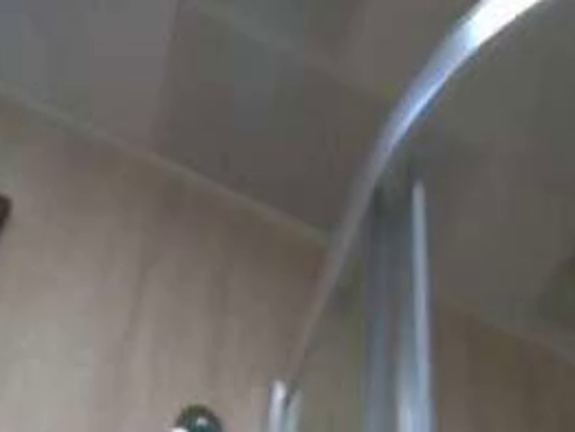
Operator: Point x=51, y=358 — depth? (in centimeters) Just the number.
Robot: 118.2
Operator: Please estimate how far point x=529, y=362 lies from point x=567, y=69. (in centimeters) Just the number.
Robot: 53.5
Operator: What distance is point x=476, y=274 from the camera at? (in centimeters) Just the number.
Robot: 151.6
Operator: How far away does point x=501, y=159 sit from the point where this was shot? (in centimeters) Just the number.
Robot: 137.5
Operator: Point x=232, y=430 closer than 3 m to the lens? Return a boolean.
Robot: true
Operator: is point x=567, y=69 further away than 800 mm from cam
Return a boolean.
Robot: true
